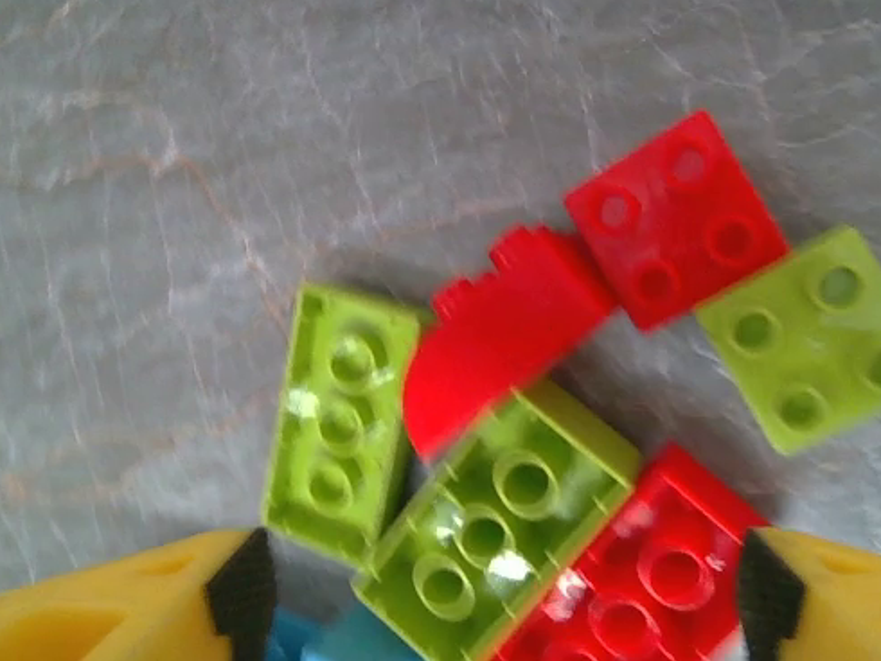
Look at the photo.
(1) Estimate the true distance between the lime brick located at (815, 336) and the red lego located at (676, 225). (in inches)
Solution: 1.3 in or so.
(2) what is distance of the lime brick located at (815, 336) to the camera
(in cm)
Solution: That's 12.6 cm.
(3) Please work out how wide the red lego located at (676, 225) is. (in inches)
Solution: It measures about 1.2 in.
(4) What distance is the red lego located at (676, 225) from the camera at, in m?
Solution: Roughly 0.131 m.
